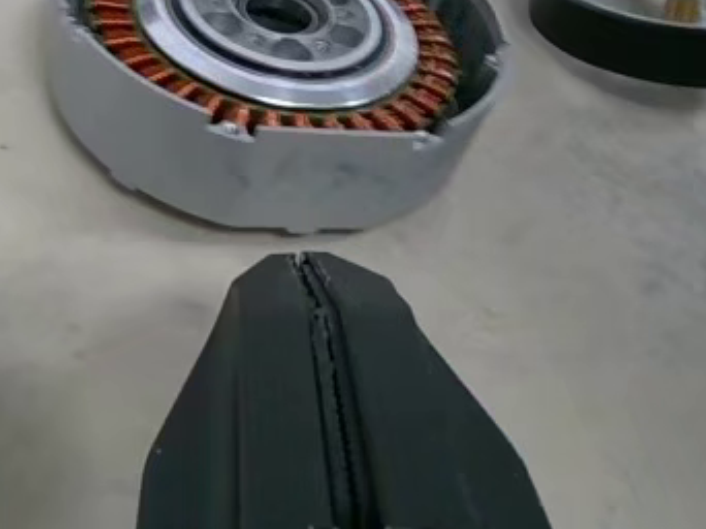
nearer item, pixel (151, 286) vs pixel (525, 224) - pixel (151, 286)
nearer item, the housing at (273, 46) vs pixel (155, 525) - pixel (155, 525)
nearer item, pixel (83, 317) vs pixel (345, 478) - pixel (345, 478)
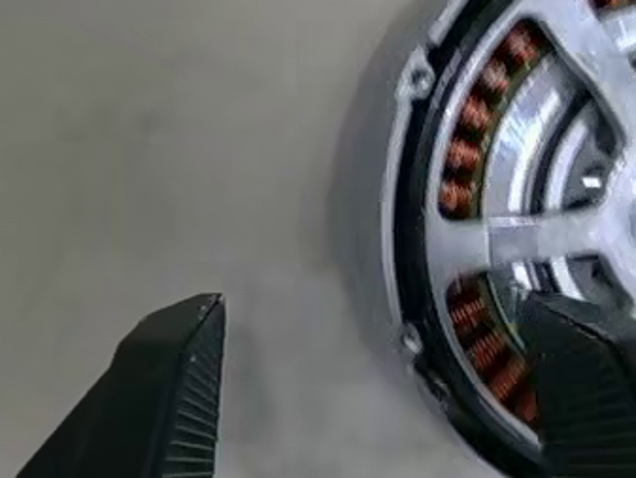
nearer item, the motor housing at (448, 186) vs pixel (116, 418) - pixel (116, 418)
nearer item, pixel (295, 297) vs pixel (197, 373) - pixel (197, 373)
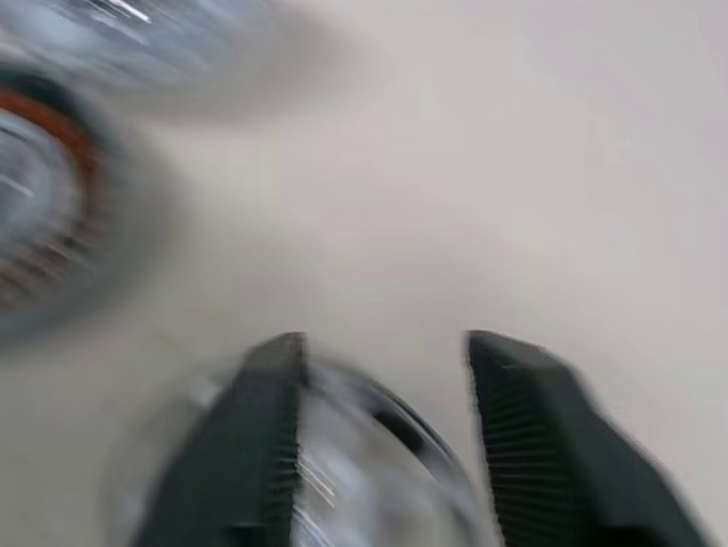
nearer item, pixel (29, 21) vs pixel (265, 390) - pixel (265, 390)
nearer item, pixel (164, 42) vs pixel (26, 226) - pixel (26, 226)
